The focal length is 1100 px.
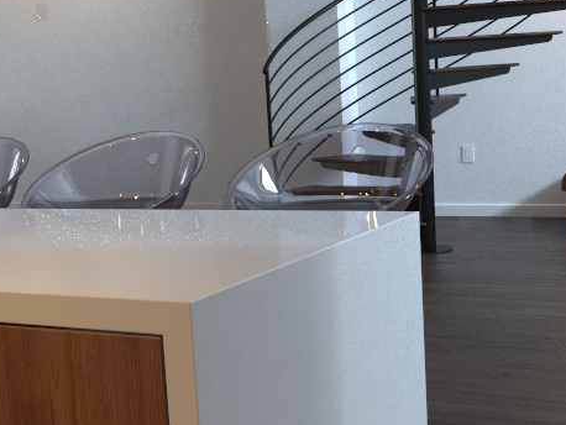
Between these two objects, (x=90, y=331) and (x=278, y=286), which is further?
(x=278, y=286)

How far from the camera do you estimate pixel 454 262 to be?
643cm

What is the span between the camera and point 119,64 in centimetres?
955

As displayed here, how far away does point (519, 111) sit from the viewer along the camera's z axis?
8018mm

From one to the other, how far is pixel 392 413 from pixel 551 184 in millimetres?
6088

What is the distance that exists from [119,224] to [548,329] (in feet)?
9.35

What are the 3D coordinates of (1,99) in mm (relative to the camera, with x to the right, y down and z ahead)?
(-2646, -1065, 10211)

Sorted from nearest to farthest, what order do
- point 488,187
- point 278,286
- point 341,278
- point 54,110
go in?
1. point 278,286
2. point 341,278
3. point 488,187
4. point 54,110

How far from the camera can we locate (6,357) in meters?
1.68

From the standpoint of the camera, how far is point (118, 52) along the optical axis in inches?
375

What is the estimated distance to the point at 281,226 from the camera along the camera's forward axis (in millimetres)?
2188

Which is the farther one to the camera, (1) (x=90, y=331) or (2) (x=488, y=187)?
(2) (x=488, y=187)

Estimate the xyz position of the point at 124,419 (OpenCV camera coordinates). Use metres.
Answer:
(-0.23, 0.30, 1.59)

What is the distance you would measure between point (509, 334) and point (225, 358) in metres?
3.29

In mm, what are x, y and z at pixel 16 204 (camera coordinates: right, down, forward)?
(-2531, -77, 10295)

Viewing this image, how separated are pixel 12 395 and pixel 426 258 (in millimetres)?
5078

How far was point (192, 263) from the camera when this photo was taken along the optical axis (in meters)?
1.81

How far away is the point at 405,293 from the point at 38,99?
826 cm

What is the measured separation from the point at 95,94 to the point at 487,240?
4.12 meters

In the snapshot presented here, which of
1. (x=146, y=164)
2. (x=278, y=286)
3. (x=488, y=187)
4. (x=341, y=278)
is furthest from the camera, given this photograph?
(x=488, y=187)

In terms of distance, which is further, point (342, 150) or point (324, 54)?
point (324, 54)

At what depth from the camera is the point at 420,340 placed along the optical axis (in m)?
2.31

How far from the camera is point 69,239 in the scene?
2.18 metres
